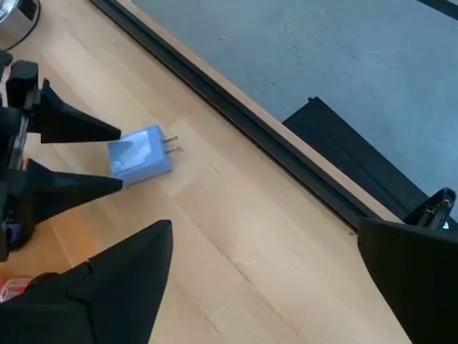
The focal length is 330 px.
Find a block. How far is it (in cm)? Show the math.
Location: (137, 158)
Endpoints: (109, 165), (166, 146)
Size in the image = sqrt((166 - 109)^2 + (165 - 146)^2) = 60 px
Physical size: about 6.0 cm
Distance from the camera = focal length * physical size / size in the image = 330 * 6.0 / 60 = 33.0 cm
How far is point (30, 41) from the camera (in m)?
0.446
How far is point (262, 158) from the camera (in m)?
0.333
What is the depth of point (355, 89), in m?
1.303
